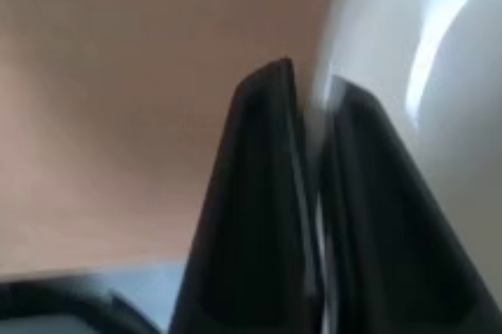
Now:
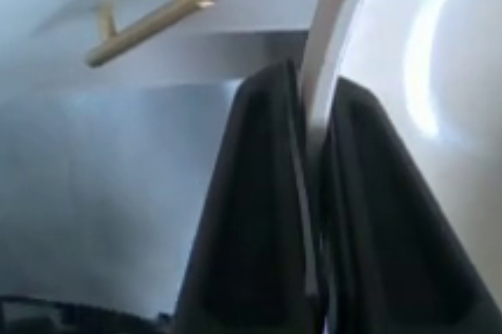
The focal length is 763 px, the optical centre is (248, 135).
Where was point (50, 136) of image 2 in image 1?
hidden
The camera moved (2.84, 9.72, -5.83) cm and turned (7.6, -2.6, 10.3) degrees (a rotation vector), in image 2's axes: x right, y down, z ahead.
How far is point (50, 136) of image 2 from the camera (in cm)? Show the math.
Match in image 1: hidden, so can't triangulate
Estimated depth ≈ 96.3 cm
